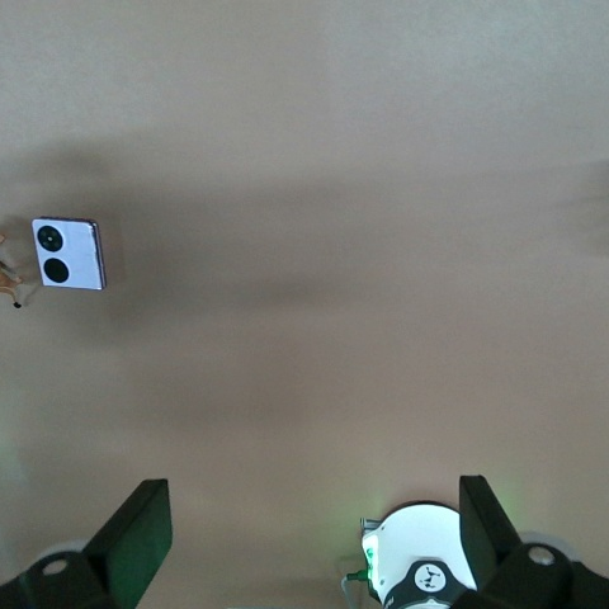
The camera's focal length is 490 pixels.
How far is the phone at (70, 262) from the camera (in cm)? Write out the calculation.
Actual size ≈ 8.3 cm
Edge pixels: (64, 219), (74, 286)
Size in the image = √((74 - 64)² + (286 - 219)²) = 68 px
Depth = focal length · actual size / size in the image = 490 · 8.3 / 68 = 59.8 cm
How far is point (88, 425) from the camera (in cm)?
69.9
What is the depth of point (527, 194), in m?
0.521
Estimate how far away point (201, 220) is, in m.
0.566
